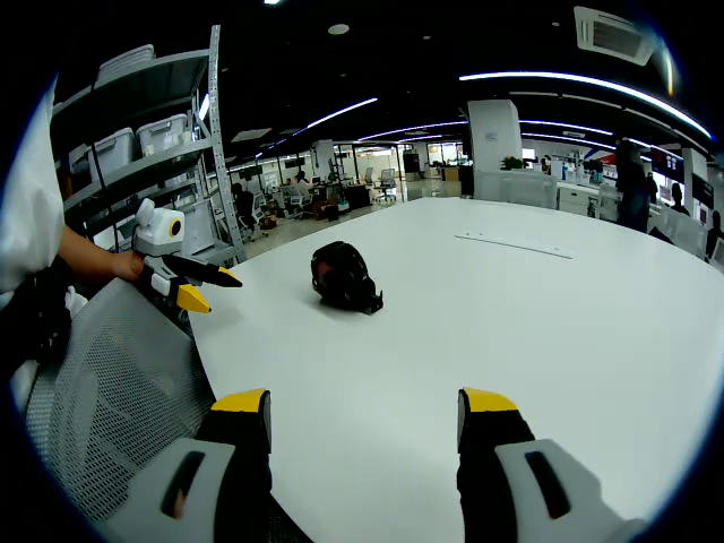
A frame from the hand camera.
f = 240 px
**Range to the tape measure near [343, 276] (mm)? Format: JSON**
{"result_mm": 304}

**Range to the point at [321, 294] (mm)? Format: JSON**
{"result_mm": 362}

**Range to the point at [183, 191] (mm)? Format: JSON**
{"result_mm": 1683}

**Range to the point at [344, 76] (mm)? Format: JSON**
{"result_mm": 2661}

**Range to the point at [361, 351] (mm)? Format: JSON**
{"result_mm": 251}

